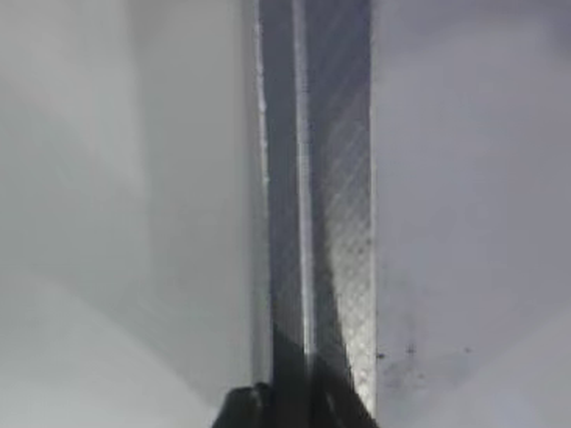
Is the camera more than 10 in away from pixel (88, 74)?
(1) No (2) Yes
(1) No

how far away is pixel (56, 408) from the camera in this shot
(1) 3.3 in (2) 2.0 in (3) 9.1 in (4) 5.5 in
(4) 5.5 in

Q: distance between pixel (315, 22) and pixel (56, 408)?
(1) 0.7 in (2) 3.2 in (3) 1.5 in
(2) 3.2 in

From pixel (64, 114), how far is pixel (158, 61)?
(1) 0.7 in (2) 1.4 in
(1) 0.7 in

Estimate the distance between the camera and pixel (212, 19).
(1) 10.1 in (2) 21.0 in (3) 4.8 in
(3) 4.8 in

Camera-to-pixel (158, 61) range?
(1) 4.9 in (2) 8.6 in (3) 27.2 in (4) 15.3 in
(1) 4.9 in

camera to pixel (315, 22) distance pls
(1) 4.8 in (2) 1.3 in (3) 2.5 in (4) 0.7 in
(1) 4.8 in

Q: distance between pixel (212, 19) and pixel (192, 408)?
(1) 2.8 in (2) 10.8 in (3) 5.5 in (4) 21.3 in
(1) 2.8 in

